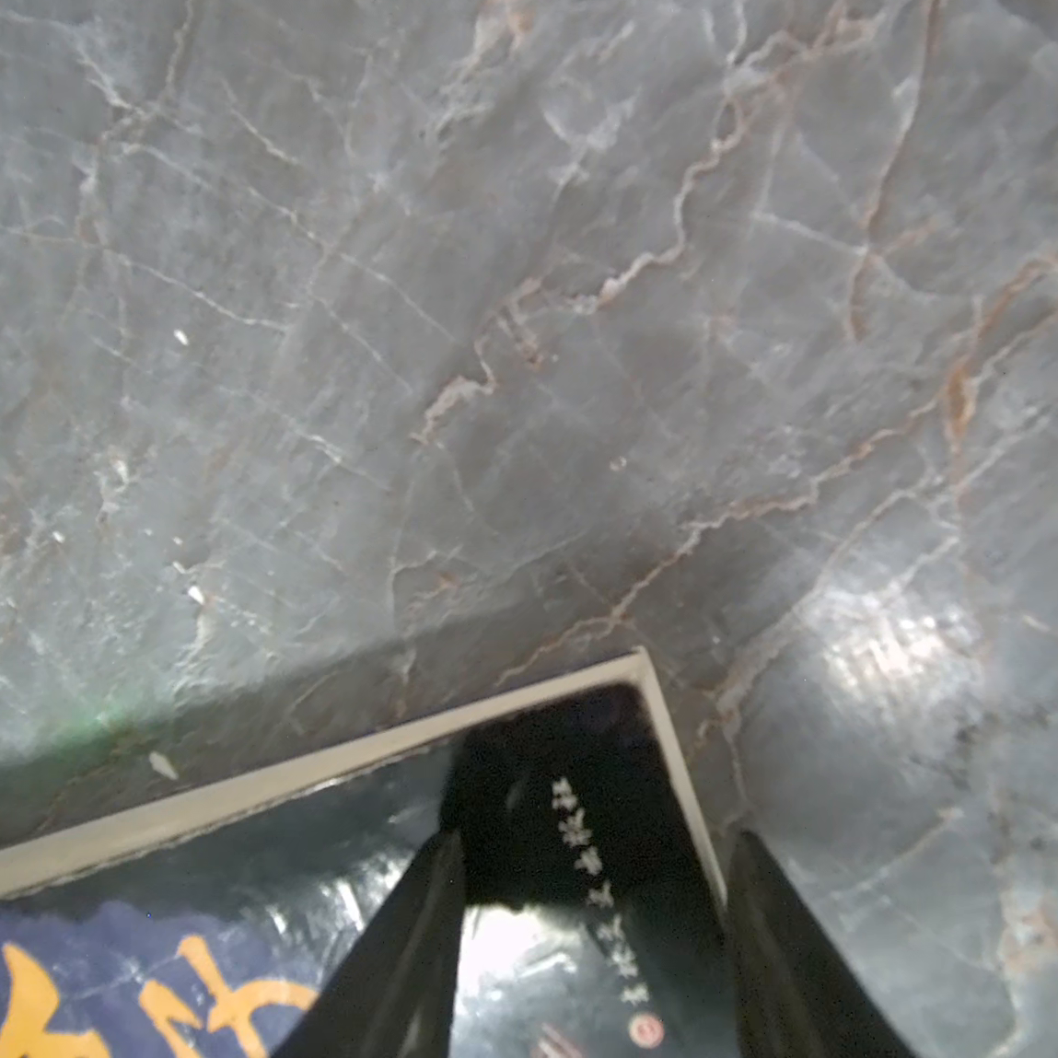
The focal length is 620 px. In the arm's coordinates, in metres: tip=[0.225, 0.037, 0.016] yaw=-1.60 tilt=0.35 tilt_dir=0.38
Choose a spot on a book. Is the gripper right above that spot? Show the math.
Book: pixel (156, 933)
Spot straight below the gripper: (611, 817)
Gap right in the picture ≈ -0.088 m
Gap up in the picture ≈ -0.030 m
Picture right, in the arm's axes = (cos(yaw), sin(yaw)) = (cos(-1.60), sin(-1.60)) = (-0.029, -1.000)
Picture up, in the arm's axes = (-sin(yaw), cos(yaw)) = (1.000, -0.029)
Move = gap right · picture right + gap up · picture up = -0.088 · (-0.029, -1.000) + (-0.030) · (1.000, -0.029) = (-0.027, 0.089) m
Goal = tip + move = (0.225, 0.037) + (-0.027, 0.089) = (0.198, 0.126) m
Distance to move = √((-0.027)² + 0.089²) = 0.093 m
Lined up (within 0.02 m)? 0.093 ≥ 0.02, so no
